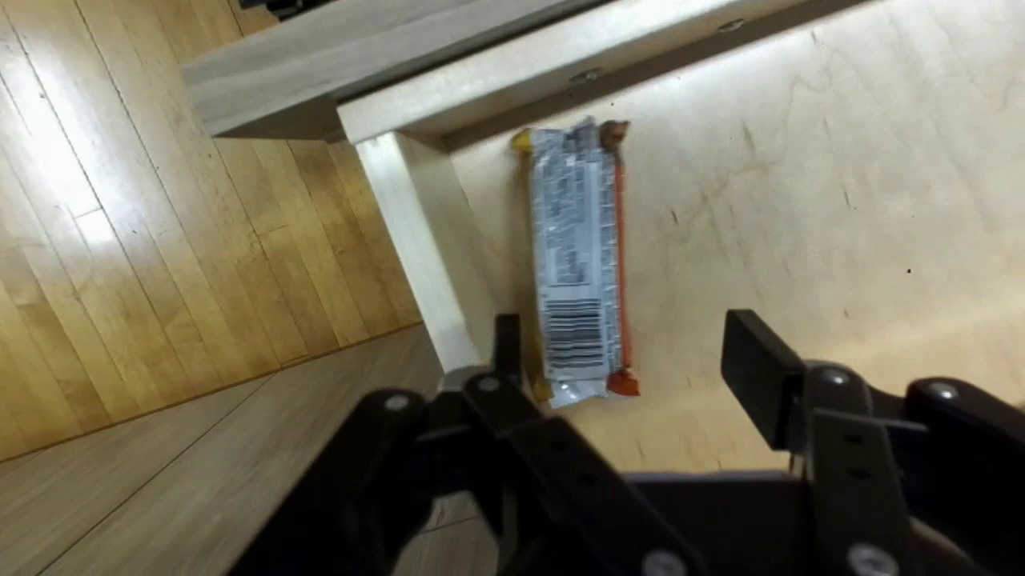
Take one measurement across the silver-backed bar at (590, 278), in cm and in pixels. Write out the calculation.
Real size ≈ 11.6 cm
Endpoints: (570, 128), (606, 394)
Apparent size = √((606 − 570)² + (394 − 128)²) = 268 px
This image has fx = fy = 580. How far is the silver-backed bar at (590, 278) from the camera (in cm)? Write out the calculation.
Depth = focal length × real size / apparent size = 580 × 11.6 / 268 = 25.1 cm
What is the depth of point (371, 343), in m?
0.924
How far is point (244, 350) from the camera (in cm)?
104.3
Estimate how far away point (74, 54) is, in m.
0.949
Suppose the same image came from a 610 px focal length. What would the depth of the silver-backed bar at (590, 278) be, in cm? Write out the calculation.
Depth = focal length × real size / apparent size = 610 × 11.6 / 268 = 26.4 cm
